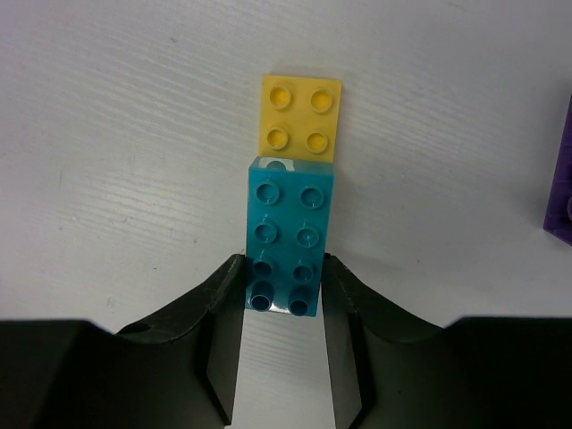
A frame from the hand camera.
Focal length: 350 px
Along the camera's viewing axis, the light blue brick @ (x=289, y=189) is 12.9 cm out.
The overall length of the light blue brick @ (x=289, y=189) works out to 6.2 cm.
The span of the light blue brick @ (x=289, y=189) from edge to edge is 3.0 cm.
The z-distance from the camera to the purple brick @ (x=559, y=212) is 15.3 cm.
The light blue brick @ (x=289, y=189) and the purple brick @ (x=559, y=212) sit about 12.2 cm from each other.
